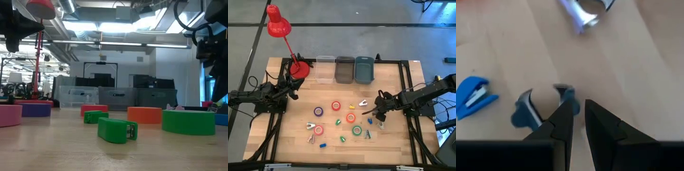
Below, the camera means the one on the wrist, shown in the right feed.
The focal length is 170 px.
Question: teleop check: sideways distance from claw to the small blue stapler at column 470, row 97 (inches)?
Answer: 3.5 in to the left or so.

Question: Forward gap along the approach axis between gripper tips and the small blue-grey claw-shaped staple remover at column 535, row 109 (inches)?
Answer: 1.3 in ahead.

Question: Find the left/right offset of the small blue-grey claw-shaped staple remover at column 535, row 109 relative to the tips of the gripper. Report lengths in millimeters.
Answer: 36 mm to the left or so.

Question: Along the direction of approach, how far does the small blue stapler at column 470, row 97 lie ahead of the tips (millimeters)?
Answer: 30 mm along the approach axis.

